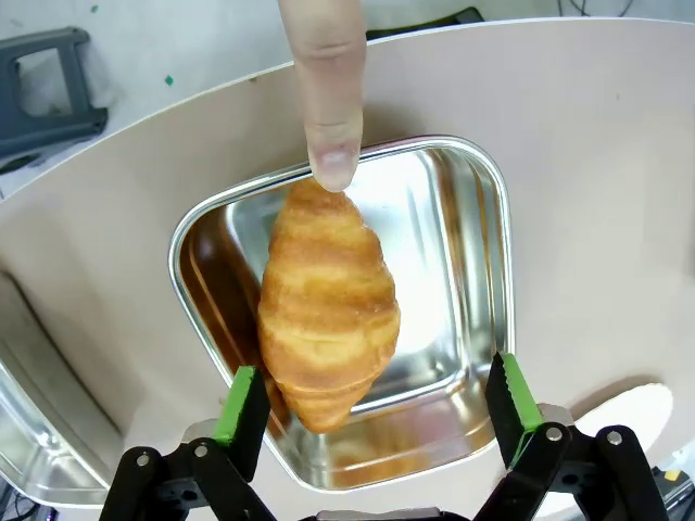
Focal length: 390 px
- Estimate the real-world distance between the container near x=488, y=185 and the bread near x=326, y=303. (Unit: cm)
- About 8.1cm.
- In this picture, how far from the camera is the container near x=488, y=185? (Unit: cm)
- The camera is 14.0cm from the container near x=488, y=185.
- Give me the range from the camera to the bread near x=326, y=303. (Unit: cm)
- Somewhere near 16.4cm.
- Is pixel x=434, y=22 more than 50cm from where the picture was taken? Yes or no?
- yes
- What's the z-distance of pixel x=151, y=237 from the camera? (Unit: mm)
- Roughly 182mm from the viewpoint.
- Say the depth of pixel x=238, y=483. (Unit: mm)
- Estimated at 81mm.
